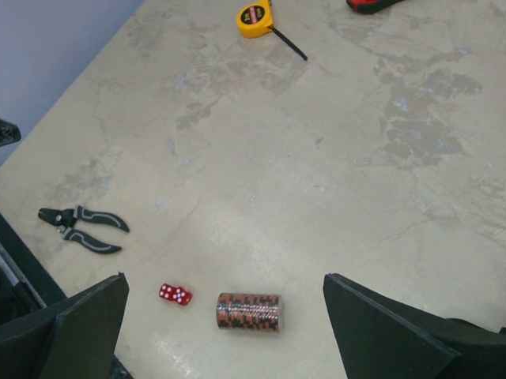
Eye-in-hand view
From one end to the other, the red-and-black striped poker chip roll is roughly 69 millimeters.
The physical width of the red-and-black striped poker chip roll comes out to 36 millimeters.
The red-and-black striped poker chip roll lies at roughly 356 millimeters from the camera.
